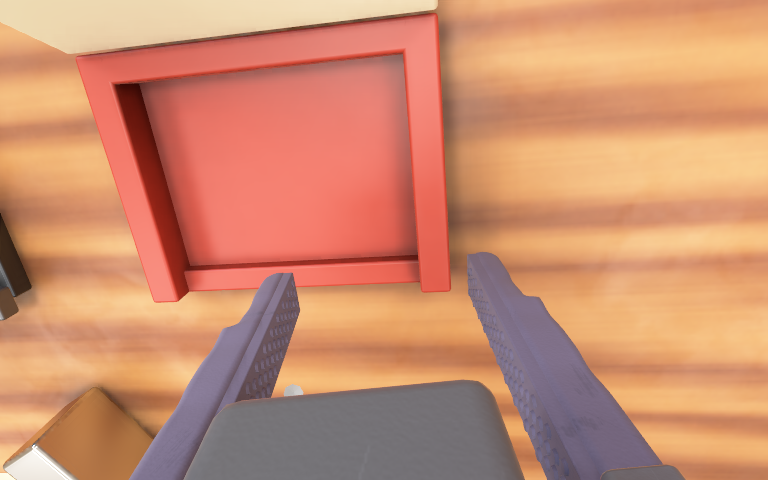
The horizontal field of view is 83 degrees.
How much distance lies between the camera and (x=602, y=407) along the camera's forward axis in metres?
0.09

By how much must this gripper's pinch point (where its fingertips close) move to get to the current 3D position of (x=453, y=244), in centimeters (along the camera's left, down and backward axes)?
(-4.3, -1.4, -9.7)

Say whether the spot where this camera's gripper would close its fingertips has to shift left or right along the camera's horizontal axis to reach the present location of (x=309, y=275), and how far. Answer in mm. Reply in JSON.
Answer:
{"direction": "left", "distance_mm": 44}

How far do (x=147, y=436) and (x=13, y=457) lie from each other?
0.268 ft

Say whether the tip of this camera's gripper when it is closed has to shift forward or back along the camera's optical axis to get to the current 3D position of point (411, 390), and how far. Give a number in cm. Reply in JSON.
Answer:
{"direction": "back", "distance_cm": 12.0}

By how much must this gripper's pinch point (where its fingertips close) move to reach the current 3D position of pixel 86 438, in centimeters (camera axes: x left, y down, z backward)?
(20.9, 12.4, -14.1)

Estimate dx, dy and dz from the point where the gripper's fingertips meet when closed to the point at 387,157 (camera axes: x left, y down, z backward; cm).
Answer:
(-0.3, -6.2, -7.2)

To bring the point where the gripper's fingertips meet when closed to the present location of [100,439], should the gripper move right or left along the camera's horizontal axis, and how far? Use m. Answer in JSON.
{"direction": "left", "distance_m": 0.204}

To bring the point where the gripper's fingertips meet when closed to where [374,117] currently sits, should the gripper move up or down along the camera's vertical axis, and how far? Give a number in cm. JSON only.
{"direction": "up", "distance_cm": 8.2}

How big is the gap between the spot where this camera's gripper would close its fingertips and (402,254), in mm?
94

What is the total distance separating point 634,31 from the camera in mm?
214

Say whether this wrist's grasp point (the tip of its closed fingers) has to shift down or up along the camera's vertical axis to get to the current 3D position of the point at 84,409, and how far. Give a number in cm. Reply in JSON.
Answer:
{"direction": "down", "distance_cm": 10.7}

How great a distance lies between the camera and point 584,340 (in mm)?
279

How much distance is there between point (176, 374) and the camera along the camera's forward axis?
0.33 metres

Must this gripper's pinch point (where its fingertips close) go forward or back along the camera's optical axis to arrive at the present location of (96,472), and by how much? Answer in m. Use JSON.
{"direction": "forward", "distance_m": 0.135}

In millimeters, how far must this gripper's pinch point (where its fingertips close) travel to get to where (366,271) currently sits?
91

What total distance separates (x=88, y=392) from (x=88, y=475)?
0.193ft

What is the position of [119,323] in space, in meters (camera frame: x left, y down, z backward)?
(0.189, 0.060, -0.313)

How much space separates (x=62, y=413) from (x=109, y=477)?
57 mm

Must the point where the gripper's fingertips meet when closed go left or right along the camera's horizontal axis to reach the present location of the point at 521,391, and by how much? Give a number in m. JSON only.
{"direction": "right", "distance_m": 0.033}
